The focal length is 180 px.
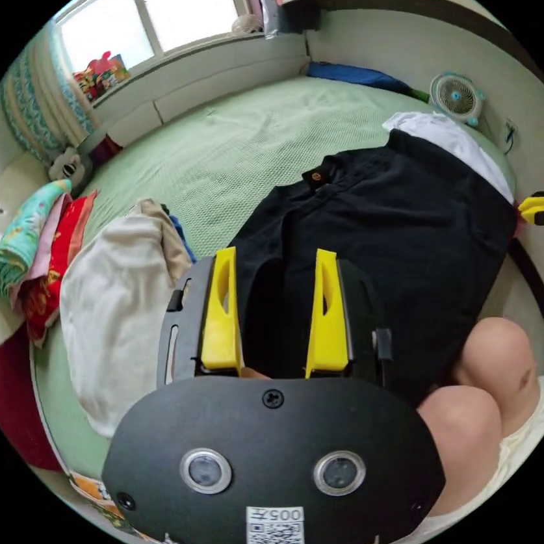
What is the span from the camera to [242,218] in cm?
32.8

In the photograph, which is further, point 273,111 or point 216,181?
point 273,111

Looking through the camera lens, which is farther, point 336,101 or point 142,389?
point 336,101

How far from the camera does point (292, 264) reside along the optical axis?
273 millimetres

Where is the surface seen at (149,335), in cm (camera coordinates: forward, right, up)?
(19.8, -15.7, -8.3)

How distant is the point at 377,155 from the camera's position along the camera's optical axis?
0.330 meters

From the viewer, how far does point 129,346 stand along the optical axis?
185mm

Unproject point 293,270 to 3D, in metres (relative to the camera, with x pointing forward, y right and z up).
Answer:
(0.269, 0.032, 0.002)

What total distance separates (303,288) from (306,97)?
92.0cm

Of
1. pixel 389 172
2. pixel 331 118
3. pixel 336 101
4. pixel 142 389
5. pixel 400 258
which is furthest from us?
pixel 336 101

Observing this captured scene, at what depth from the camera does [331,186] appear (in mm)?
311

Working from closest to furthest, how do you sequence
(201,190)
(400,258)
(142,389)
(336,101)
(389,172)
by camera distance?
(142,389), (400,258), (389,172), (201,190), (336,101)

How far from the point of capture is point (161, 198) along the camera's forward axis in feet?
1.380

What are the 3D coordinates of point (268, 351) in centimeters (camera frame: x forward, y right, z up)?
(23.2, -0.6, -10.6)

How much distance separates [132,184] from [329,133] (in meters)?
0.714

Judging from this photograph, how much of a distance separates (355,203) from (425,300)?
0.648ft

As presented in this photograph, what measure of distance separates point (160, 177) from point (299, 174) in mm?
452

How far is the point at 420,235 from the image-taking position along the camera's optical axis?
9.62 inches

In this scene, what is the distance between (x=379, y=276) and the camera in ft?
0.781

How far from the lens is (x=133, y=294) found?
207 mm

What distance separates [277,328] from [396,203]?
0.302 metres

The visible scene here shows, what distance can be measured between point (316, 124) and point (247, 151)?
0.243 metres

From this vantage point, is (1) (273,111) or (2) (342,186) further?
(1) (273,111)
